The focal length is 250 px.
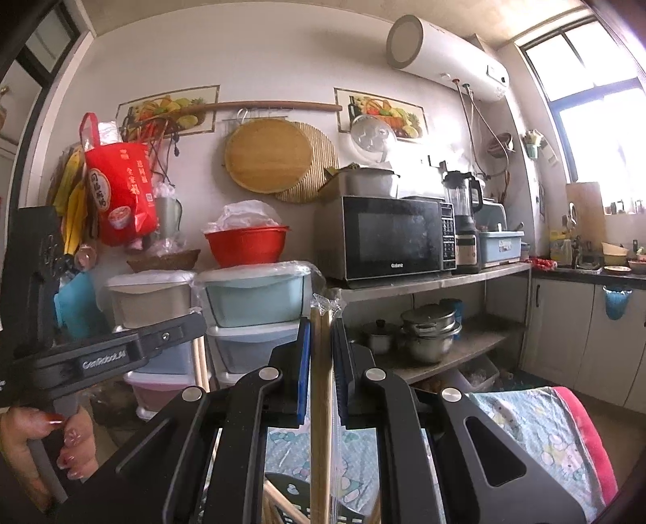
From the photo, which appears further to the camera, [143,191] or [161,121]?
[161,121]

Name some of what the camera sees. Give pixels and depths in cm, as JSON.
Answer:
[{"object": "steel shelf", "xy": [427, 282], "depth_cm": 78.6}]

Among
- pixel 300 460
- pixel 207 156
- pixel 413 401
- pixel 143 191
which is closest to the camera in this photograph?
pixel 413 401

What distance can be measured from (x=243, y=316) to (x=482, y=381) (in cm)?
104.9

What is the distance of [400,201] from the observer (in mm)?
782

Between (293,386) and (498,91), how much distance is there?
201.5cm

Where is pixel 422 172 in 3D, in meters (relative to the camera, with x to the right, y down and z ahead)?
(0.559, -0.510, 1.220)

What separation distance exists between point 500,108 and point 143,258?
2.250 m

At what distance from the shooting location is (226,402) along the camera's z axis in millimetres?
68

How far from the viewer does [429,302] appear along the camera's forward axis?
1.232 m

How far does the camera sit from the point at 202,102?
90.3 cm

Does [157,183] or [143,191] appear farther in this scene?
[157,183]

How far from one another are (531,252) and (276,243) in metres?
1.575

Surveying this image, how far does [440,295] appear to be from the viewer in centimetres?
126.3

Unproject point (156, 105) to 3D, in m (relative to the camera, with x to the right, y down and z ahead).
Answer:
(-0.820, -0.801, 0.837)

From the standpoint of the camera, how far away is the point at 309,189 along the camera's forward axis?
3.380 feet

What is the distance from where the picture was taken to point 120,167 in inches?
24.74

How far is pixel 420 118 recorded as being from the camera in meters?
1.217
